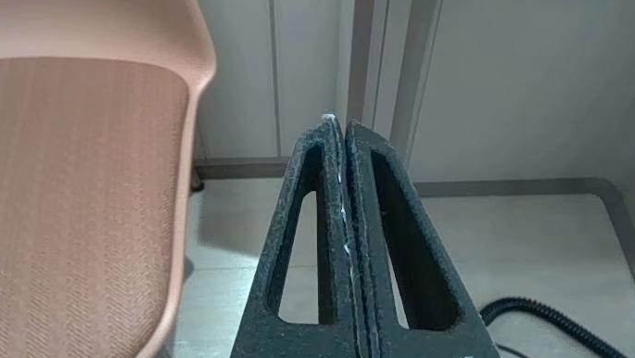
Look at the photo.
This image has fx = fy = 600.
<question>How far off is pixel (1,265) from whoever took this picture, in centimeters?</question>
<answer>41.2 centimeters</answer>
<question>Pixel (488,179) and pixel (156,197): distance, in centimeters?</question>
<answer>75.0 centimeters</answer>
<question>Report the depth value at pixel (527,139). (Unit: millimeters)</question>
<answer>970 millimeters</answer>
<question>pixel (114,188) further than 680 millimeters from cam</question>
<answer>no</answer>
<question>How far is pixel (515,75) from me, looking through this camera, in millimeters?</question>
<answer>839 millimeters</answer>
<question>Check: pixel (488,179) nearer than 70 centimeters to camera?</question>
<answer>no</answer>
